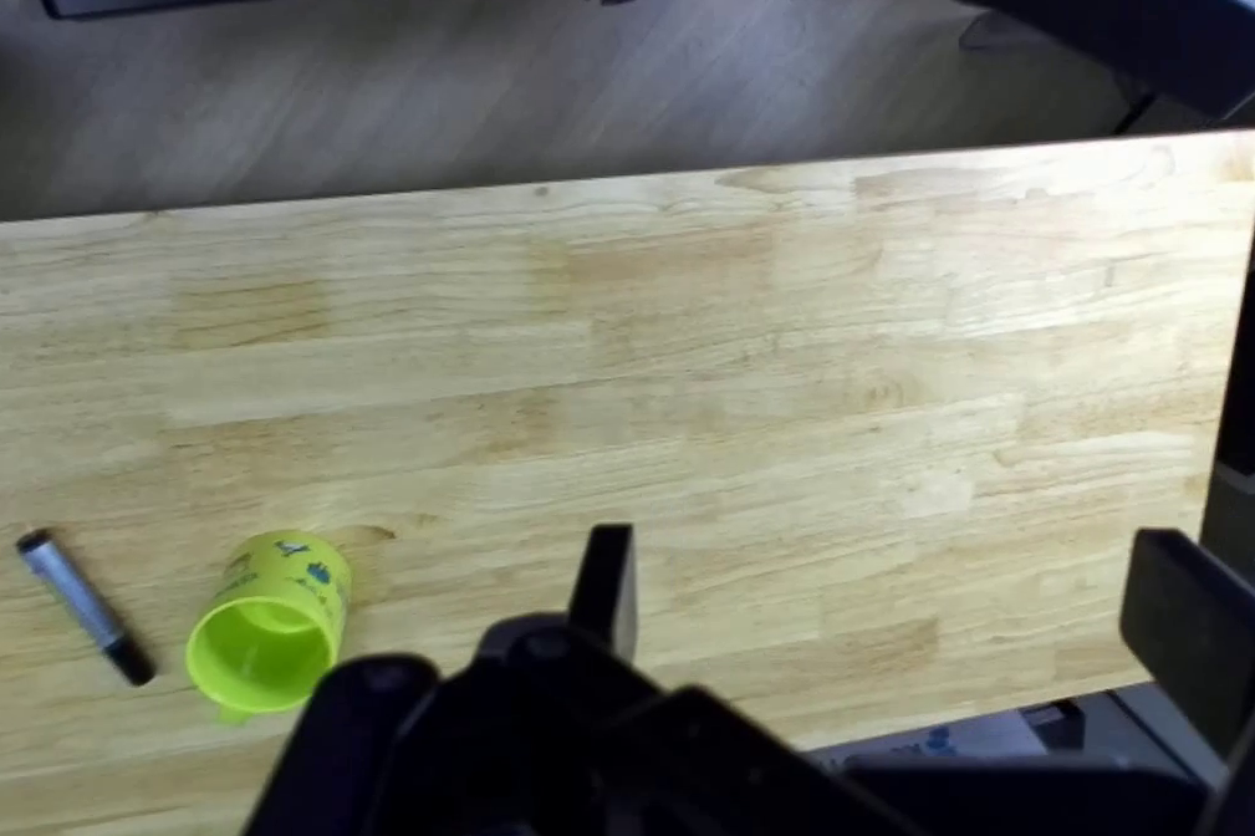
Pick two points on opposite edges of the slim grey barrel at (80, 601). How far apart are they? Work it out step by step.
Real span ≈ 13.0 cm
Endpoints: (26, 535), (147, 682)
Apparent span = √((147 - 26)² + (682 - 535)²) = 190 px
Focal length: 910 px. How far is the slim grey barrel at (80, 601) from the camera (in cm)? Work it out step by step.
Distance from the camera = focal length · real span / apparent span = 910 · 13.0 / 190 = 62.3 cm
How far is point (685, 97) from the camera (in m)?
1.35
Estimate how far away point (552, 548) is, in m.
0.70
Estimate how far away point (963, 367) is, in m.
0.72
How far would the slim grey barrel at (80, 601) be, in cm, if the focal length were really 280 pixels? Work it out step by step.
Distance from the camera = focal length · real span / apparent span = 280 · 13.0 / 190 = 19.2 cm
